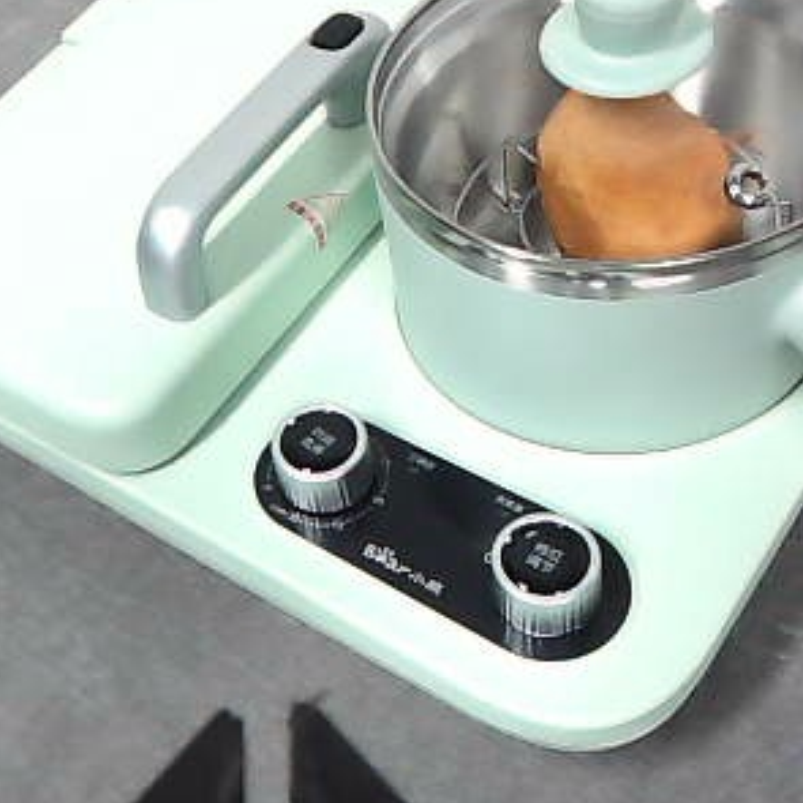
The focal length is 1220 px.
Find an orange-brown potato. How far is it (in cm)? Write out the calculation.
Pixel: (630, 175)
Edge pixels: (540, 176), (722, 176)
Apparent span = 722 - 540 = 182 px
True span: about 5.6 cm
Depth = focal length * true span / apparent span = 1220 * 5.6 / 182 = 37.5 cm
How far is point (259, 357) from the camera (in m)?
0.450
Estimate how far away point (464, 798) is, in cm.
41.0
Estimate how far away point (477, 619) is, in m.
0.385
